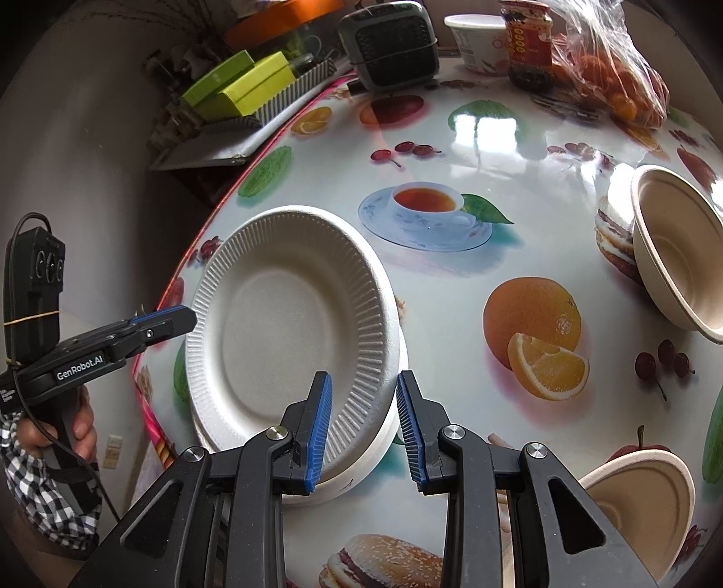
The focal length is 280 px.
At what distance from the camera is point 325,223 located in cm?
14.9

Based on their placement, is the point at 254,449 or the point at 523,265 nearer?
the point at 254,449

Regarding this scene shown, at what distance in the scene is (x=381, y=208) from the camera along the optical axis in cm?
21.8

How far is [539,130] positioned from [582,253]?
0.15 metres

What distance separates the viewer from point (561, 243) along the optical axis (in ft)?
0.50

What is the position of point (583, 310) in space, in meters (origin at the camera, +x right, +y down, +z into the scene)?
(0.138, 0.001, 0.133)

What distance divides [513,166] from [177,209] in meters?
1.13

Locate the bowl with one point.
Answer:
[678,253]

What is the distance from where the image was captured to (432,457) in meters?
0.07

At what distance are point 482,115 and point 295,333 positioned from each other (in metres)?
0.29

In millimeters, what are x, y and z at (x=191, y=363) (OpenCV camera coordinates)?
(-124, 41, 175)

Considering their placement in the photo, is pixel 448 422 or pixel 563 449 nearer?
pixel 448 422

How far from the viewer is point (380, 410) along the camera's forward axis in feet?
0.39

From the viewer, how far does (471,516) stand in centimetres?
4.6

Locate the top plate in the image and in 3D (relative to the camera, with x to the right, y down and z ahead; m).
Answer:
(294, 326), at (-0.038, 0.011, 0.158)

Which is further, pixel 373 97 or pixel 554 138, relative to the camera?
pixel 373 97

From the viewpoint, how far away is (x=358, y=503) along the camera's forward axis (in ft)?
0.46

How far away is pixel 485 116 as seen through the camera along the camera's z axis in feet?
0.73

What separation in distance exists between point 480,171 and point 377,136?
0.12m
